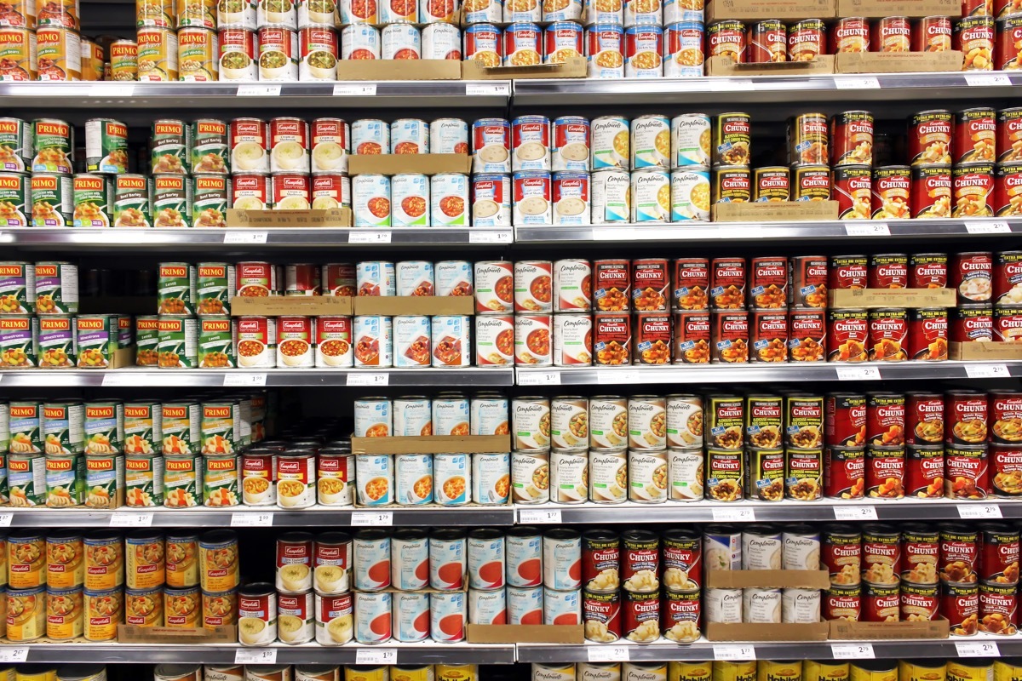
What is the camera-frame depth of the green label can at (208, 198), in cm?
210.4
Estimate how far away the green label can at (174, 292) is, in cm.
210.0
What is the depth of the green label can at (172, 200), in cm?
210.0
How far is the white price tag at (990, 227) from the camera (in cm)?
202.7
